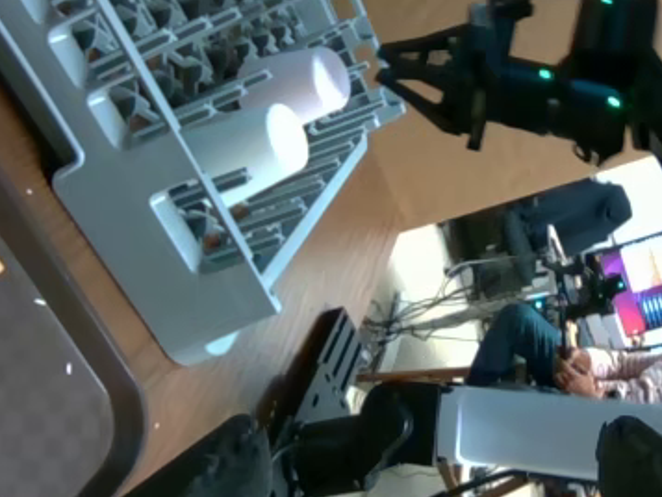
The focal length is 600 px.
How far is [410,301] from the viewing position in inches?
121.14

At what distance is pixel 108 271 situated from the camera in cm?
44.1

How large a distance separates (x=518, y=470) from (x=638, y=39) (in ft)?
1.152

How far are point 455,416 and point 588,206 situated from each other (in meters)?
2.794

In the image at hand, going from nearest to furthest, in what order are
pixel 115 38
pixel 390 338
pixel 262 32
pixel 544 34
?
pixel 115 38, pixel 262 32, pixel 544 34, pixel 390 338

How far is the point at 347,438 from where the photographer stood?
0.507m

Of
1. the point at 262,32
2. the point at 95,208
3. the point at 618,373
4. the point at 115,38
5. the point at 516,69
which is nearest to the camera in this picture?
the point at 115,38

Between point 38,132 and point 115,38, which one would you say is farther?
point 38,132

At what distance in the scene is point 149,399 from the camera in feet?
1.455

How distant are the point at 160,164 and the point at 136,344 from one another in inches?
5.17

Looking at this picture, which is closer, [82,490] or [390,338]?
[82,490]

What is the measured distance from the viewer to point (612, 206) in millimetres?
2907

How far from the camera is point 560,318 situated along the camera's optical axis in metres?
2.641

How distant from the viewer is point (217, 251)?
0.432m

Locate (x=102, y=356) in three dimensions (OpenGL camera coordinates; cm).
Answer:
(-14.3, -6.9, -41.5)

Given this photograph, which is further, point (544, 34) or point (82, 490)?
point (544, 34)

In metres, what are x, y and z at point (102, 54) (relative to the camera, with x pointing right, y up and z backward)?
(-0.134, 0.116, -0.384)

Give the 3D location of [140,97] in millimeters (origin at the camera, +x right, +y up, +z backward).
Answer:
(-115, 93, -392)

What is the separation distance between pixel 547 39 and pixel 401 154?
28.4 centimetres

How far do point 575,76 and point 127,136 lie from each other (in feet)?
1.095

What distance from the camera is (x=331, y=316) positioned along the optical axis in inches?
27.23

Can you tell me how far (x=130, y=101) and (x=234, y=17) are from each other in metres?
0.243

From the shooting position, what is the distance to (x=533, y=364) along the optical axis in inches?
80.31
